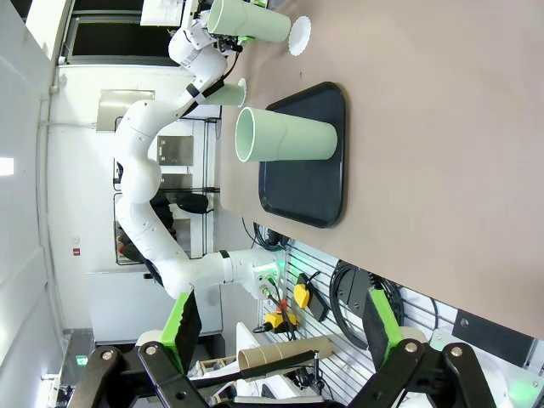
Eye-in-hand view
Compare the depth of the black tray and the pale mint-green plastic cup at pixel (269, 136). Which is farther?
Probably the black tray.

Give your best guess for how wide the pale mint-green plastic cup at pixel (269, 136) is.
Somewhere near 2.9 in.

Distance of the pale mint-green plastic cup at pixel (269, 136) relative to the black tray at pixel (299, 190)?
I'd say 8.3 in.

